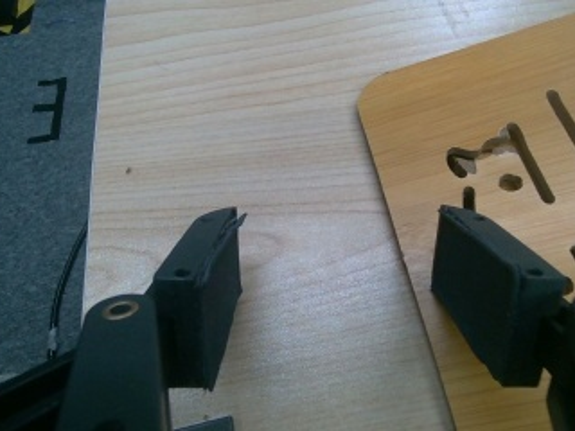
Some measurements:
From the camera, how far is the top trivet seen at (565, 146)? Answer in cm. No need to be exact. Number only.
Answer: 10
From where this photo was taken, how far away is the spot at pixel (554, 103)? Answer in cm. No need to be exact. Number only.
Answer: 11
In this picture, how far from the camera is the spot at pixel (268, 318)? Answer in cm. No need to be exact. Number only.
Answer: 11
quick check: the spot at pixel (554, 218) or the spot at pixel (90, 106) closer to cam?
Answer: spot at pixel (554, 218)
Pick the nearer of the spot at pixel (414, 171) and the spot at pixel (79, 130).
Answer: spot at pixel (414, 171)
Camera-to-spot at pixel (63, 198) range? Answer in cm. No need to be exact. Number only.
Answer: 86
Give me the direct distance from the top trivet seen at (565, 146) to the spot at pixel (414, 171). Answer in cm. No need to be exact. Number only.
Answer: 4
